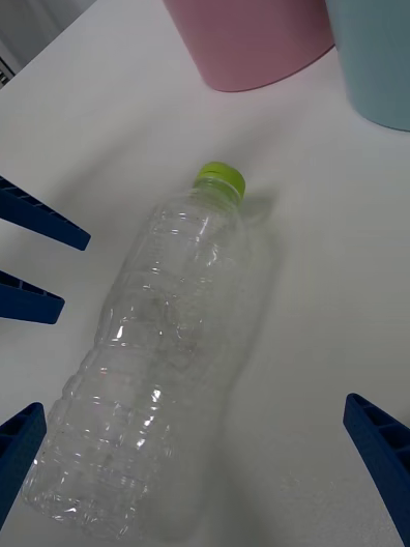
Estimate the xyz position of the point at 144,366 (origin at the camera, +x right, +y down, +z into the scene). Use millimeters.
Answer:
(-28, 43, 187)

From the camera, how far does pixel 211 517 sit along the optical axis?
17.9 cm

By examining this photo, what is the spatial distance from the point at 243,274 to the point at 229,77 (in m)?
0.205

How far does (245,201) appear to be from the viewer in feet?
0.942

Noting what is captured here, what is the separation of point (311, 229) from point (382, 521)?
0.155 m

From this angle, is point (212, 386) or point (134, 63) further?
point (134, 63)

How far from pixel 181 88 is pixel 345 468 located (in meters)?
0.380

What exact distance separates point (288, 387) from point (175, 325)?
64 mm

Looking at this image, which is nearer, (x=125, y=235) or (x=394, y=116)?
(x=394, y=116)

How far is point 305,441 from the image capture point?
0.595 feet

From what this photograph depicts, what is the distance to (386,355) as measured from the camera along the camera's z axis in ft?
0.616

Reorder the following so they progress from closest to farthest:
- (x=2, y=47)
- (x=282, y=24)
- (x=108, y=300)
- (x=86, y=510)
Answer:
(x=86, y=510), (x=108, y=300), (x=282, y=24), (x=2, y=47)

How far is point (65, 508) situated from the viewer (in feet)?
0.515

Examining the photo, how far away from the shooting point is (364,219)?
9.29 inches

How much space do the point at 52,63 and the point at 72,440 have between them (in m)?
0.688

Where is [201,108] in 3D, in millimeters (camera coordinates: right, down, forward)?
(-4, -153, 384)

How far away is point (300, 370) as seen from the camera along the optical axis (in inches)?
7.93

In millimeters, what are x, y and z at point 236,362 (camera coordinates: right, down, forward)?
(17, 48, 219)

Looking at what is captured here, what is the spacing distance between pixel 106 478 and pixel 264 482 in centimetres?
7.0

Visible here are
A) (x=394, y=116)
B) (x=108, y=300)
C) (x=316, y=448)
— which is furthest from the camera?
(x=394, y=116)

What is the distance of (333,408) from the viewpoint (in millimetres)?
184

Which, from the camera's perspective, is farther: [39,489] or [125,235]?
[125,235]

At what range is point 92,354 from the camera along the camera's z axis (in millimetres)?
192
